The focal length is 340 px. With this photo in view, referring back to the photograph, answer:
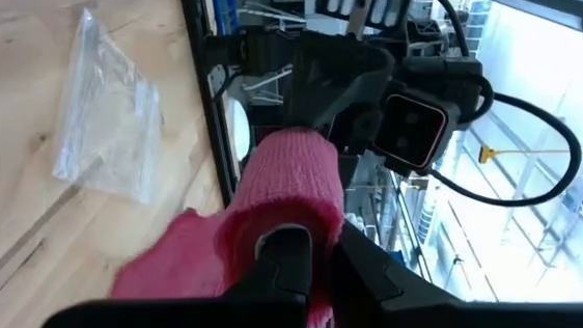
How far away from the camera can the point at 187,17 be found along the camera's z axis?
561 millimetres

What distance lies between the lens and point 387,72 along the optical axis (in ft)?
0.645

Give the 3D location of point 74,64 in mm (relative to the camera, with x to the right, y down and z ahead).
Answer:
(-198, -90, 302)

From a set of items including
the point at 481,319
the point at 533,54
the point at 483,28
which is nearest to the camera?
the point at 481,319

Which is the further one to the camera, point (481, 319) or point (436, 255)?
point (436, 255)

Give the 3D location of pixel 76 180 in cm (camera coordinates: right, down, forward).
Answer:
(-19.8, 1.5, 30.3)

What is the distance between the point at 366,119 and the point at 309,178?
14.3 centimetres

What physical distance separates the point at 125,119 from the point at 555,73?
3.806m

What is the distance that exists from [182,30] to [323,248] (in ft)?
1.799

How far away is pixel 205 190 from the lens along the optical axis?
0.667 meters

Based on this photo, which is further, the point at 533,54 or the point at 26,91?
the point at 533,54

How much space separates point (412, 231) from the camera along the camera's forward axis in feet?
14.922

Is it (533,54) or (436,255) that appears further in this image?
(436,255)

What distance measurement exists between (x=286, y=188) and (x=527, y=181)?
410.0cm

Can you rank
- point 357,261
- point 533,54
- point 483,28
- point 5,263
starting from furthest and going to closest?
point 483,28, point 533,54, point 5,263, point 357,261

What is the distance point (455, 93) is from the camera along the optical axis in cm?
27.0

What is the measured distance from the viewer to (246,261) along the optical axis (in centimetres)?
9.5

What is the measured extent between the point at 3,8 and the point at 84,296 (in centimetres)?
24.8

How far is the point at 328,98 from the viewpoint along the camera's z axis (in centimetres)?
17.4

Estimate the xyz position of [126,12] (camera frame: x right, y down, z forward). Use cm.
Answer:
(-19.2, -17.5, 38.7)

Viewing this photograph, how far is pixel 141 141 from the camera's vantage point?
0.419 m

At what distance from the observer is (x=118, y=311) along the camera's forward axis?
34 millimetres

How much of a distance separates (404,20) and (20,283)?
325 millimetres
